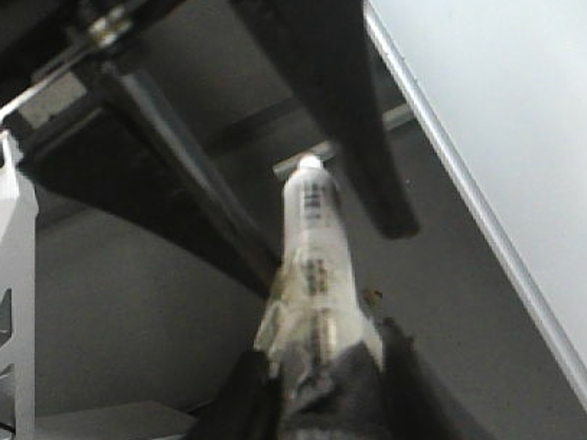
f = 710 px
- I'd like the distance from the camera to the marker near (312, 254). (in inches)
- about 5.8 in
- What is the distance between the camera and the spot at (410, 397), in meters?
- about 0.093 m
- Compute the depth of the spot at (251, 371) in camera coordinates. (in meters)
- about 0.103 m
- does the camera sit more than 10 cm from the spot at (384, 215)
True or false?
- true
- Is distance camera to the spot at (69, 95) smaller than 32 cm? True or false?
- true
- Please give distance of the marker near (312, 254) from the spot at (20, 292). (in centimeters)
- about 41.0 cm
